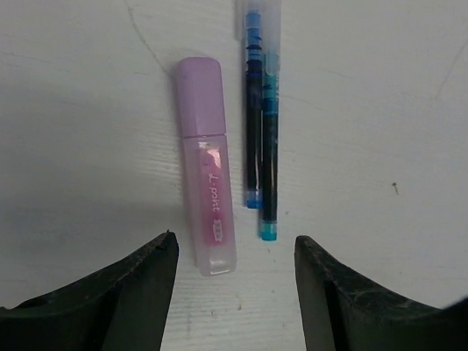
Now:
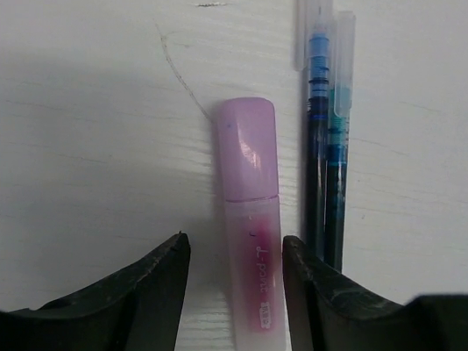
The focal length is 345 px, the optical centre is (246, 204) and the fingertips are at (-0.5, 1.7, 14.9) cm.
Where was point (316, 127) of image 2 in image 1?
[253, 84]
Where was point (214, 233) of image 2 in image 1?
[174, 168]
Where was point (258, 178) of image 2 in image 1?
[209, 120]
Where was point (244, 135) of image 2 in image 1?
[197, 86]
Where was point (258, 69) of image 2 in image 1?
[207, 36]
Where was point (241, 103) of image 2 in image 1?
[194, 61]
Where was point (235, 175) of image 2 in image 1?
[191, 117]
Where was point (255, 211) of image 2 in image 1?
[207, 145]
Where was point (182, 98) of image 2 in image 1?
[146, 57]
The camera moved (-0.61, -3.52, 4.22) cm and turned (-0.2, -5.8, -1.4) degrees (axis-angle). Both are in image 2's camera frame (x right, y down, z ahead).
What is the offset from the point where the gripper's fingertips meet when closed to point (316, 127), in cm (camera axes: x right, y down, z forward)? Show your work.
Same point in image 1: (253, 84)
Lens distortion: small
Corrected for the turn = (253, 84) rotated by (0.2, 5.8, 1.4) degrees = (291, 82)
Parallax in y = 82 - 127 = -45 px
Pixels from centre = 82 - 204 = -122 px
Depth = (focal length * move down - pixels from centre * move ahead) / parallax = (345 * (-3.52) - (-122) * 4.22) / (-45) = (-1214.4 - (-514.84)) / (-45) = -699.56 / (-45) = 15.5 cm
Right of the camera = (x - centre x) * depth / focal length = (316 - 246) * 15.5 / 345 = 3.1 cm
Down from the camera = (y - centre y) * depth / focal length = (127 - 204) * 15.5 / 345 = -3.5 cm
From the fingertips = (right, down, depth) - fingertips = (3.1, -3.5, 15.5) - (-0.5, 1.7, 14.9) = (3.6, -5.2, 0.6) cm
Would the fingertips close on that exact spot? no
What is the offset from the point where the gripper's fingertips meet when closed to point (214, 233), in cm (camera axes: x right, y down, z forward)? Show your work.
Same point in image 1: (174, 168)
Lens distortion: small
Corrected for the turn = (174, 168) rotated by (0.2, 5.8, 1.4) degrees = (211, 166)
Parallax in y = 166 - 233 = -67 px
Pixels from centre = 166 - 204 = -38 px
Depth = (focal length * move down - pixels from centre * move ahead) / parallax = (345 * (-3.52) - (-38) * 4.22) / (-67) = (-1214.4 - (-160.36)) / (-67) = -1054.04 / (-67) = 15.7 cm
Right of the camera = (x - centre x) * depth / focal length = (214 - 246) * 15.7 / 345 = -1.5 cm
Down from the camera = (y - centre y) * depth / focal length = (233 - 204) * 15.7 / 345 = 1.3 cm
From the fingertips = (right, down, depth) - fingertips = (-1.5, 1.3, 15.7) - (-0.5, 1.7, 14.9) = (-1.0, -0.4, 0.8) cm
Would the fingertips close on that exact spot? maybe
